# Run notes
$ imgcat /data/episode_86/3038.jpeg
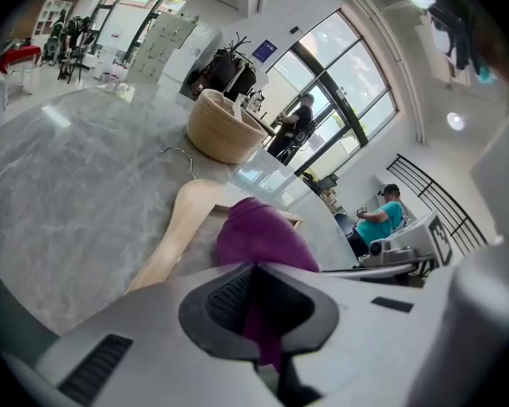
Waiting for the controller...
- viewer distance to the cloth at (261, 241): 11 cm
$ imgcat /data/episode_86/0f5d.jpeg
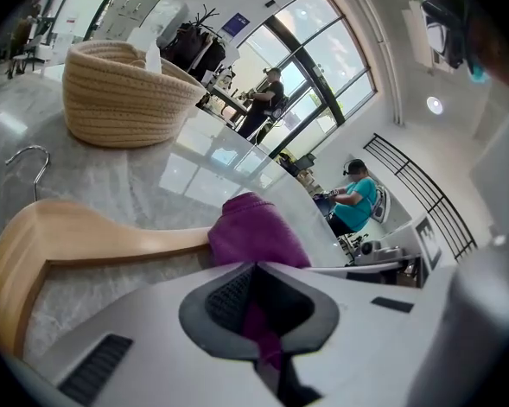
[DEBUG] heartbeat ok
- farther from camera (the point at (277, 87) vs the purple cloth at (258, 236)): the point at (277, 87)
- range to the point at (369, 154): 360 cm
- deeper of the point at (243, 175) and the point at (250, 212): the point at (243, 175)
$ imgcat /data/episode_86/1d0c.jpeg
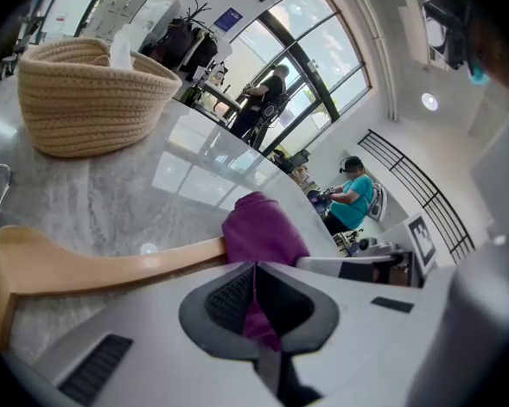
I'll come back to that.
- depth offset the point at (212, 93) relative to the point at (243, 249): 138 cm
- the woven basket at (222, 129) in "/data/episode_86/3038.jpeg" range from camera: 19 cm
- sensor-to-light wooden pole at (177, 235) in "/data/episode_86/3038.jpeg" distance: 10 cm
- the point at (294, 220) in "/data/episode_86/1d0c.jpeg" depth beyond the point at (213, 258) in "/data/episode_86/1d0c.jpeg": 26 cm
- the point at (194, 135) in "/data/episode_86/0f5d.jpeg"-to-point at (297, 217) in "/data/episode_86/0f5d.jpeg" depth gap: 14 cm
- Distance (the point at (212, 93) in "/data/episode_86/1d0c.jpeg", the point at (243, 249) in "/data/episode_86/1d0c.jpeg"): 224 cm
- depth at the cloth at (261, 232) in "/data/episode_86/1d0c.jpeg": 14 cm
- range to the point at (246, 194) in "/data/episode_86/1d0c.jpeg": 27 cm
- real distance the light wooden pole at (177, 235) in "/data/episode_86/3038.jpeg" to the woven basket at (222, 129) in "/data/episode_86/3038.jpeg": 17 cm
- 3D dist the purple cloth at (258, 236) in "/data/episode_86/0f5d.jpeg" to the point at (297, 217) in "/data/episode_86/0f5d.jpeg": 29 cm
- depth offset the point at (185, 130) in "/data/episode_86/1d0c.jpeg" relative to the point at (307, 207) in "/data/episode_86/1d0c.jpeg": -37 cm
